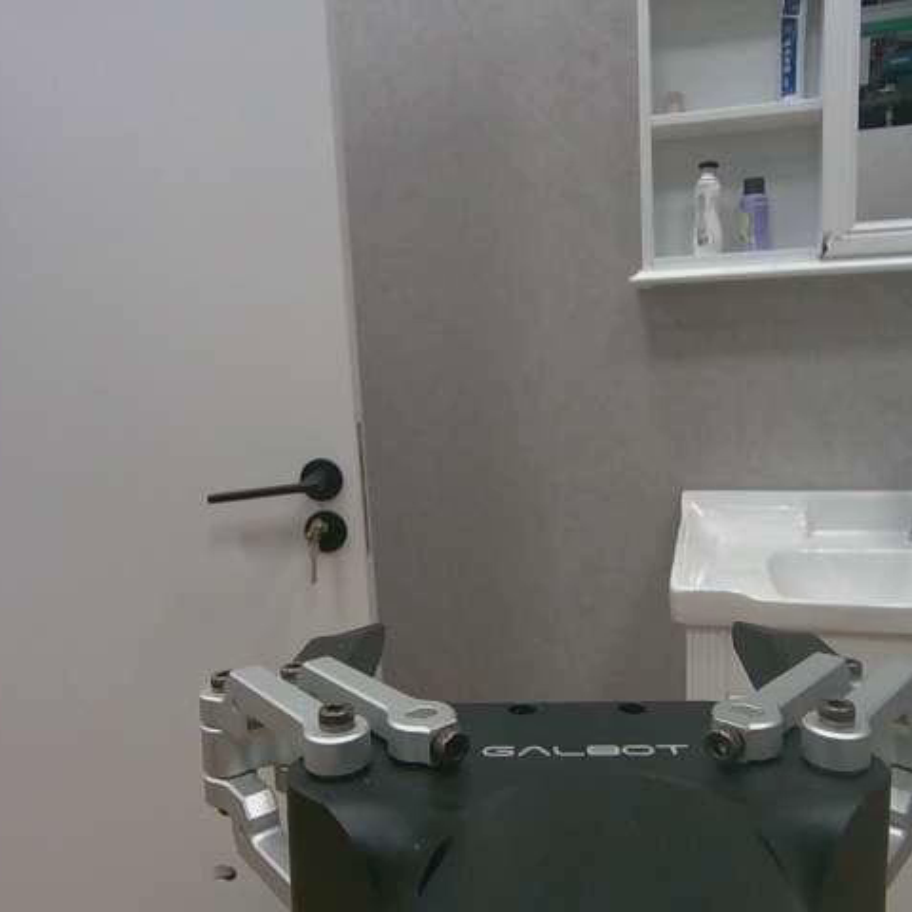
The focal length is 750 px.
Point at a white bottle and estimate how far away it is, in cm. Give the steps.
Location: (705, 227)
Endpoints: (708, 162), (708, 255)
Size in pixels = 255 − 162 = 93 px
Real size ≈ 15.2 cm
Distance from the camera = focal length × real size ÷ size in pixels = 750 × 15.2 ÷ 93 = 122.6 cm
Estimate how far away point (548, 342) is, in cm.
137.7
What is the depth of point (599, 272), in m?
1.34
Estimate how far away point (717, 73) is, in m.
1.23
